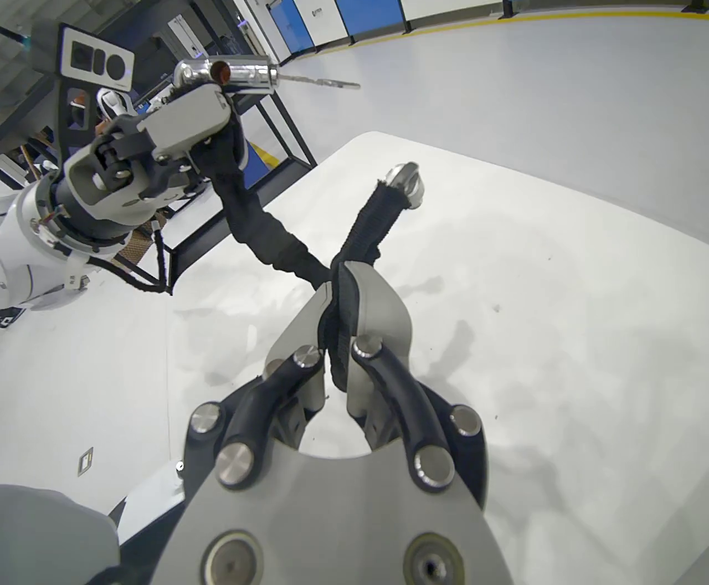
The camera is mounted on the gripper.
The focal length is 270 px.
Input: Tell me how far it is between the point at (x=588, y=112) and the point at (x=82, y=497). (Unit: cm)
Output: 326.9 centimeters
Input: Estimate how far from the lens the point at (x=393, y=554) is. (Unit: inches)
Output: 1.7 inches
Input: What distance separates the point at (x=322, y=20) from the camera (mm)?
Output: 3979 millimeters
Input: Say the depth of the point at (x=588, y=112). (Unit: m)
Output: 1.273 meters
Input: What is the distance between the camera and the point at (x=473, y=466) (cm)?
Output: 6.1 centimeters
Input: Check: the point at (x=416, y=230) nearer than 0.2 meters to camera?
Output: no
